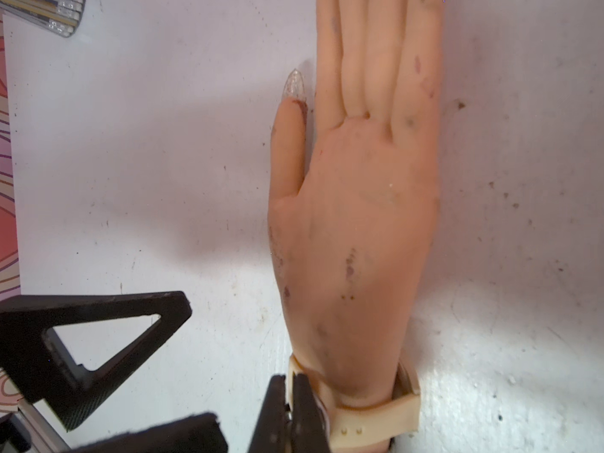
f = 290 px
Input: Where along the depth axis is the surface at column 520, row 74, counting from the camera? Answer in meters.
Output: 0.112
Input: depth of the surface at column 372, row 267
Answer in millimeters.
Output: 106
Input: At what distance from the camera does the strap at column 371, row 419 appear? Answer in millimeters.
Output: 115
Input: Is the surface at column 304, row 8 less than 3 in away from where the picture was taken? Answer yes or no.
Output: No.
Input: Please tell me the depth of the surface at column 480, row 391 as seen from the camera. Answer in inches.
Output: 4.9
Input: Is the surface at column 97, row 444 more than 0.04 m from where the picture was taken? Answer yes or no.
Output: Yes.
